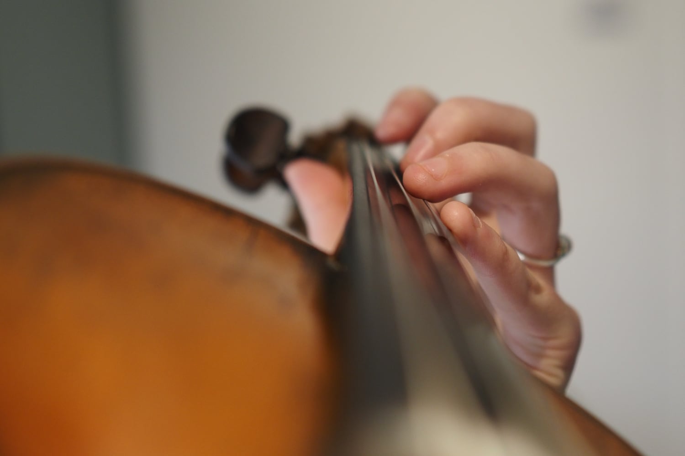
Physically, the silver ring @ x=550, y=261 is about 1.9 centimeters in length.
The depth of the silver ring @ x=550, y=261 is 20.2 centimeters.
